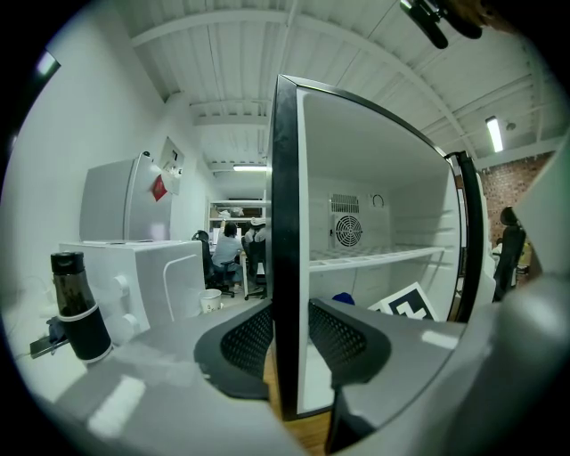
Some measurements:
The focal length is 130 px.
> The point at x=382, y=301 vs the point at x=207, y=186, which is nearer the lens?
(A) the point at x=382, y=301
(B) the point at x=207, y=186
(A)
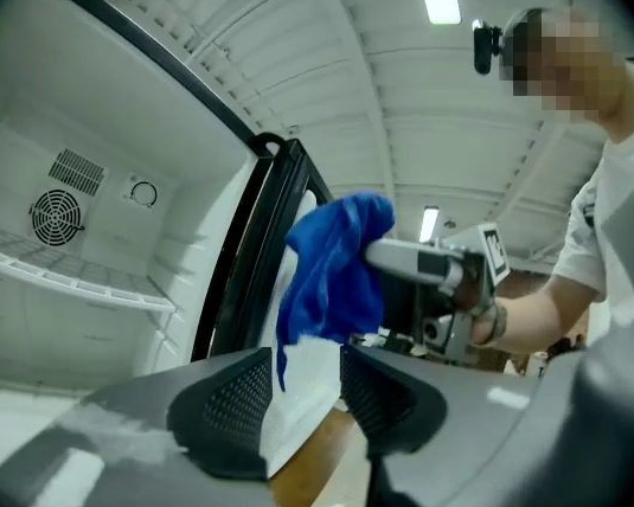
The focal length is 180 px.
> The point at x=455, y=267 vs the point at x=251, y=151, which is nearer the lens?
(A) the point at x=455, y=267
(B) the point at x=251, y=151
(A)
